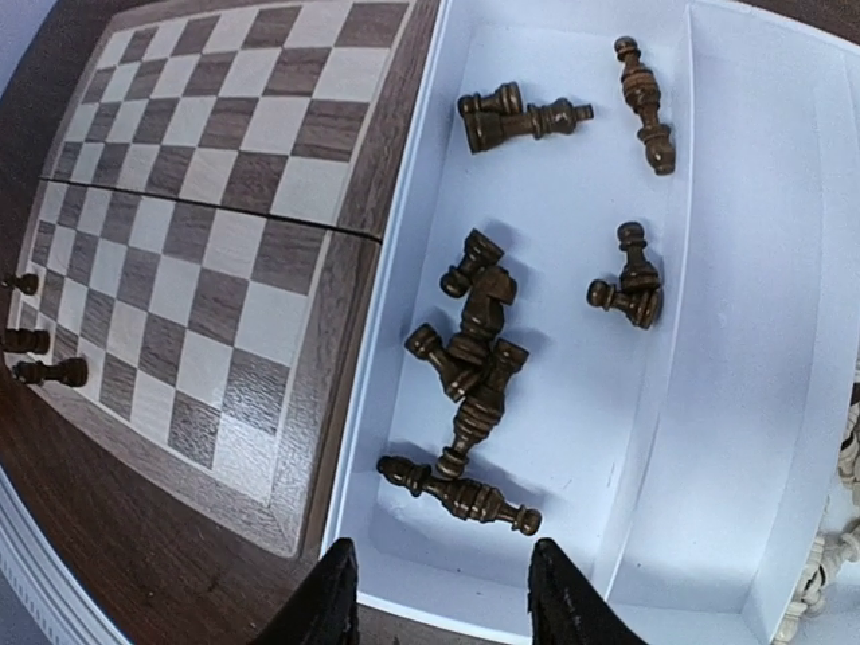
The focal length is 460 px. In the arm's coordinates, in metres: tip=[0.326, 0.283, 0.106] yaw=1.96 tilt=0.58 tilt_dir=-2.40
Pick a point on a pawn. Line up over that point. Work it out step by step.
Pawn: pixel (466, 497)
Spot straight below the gripper: (489, 483)
Gap right in the picture ≈ -0.008 m
Gap up in the picture ≈ -0.004 m
Picture right, in the arm's axes = (cos(yaw), sin(yaw)) = (cos(1.96), sin(1.96)) = (-0.379, 0.925)
Picture up, in the arm's axes = (-sin(yaw), cos(yaw)) = (-0.925, -0.379)
Move = gap right × picture right + gap up × picture up = -0.008 × (-0.379, 0.925) + (-0.004) × (-0.925, -0.379) = (0.007, -0.006) m
New position = tip + move = (0.326, 0.283) + (0.007, -0.006) = (0.333, 0.277) m
Length of the move = √(0.007² + (-0.006)²) = 0.009 m
Lined up to begin with (within 0.02 m)? 0.009 < 0.02, so yes
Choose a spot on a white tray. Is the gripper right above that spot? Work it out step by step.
White tray: pixel (669, 446)
Spot straight below the gripper: (489, 483)
Gap right in the picture ≈ 0.073 m
Gap up in the picture ≈ 0.010 m
Picture right, in the arm's axes = (cos(yaw), sin(yaw)) = (cos(1.96), sin(1.96)) = (-0.379, 0.925)
Picture up, in the arm's axes = (-sin(yaw), cos(yaw)) = (-0.925, -0.379)
Move = gap right × picture right + gap up × picture up = 0.073 × (-0.379, 0.925) + 0.010 × (-0.925, -0.379) = (-0.037, 0.064) m
New position = tip + move = (0.326, 0.283) + (-0.037, 0.064) = (0.289, 0.347) m
Length of the move = √((-0.037)² + 0.064²) = 0.074 m
Lined up (within 0.02 m)? 0.074 ≥ 0.02, so no
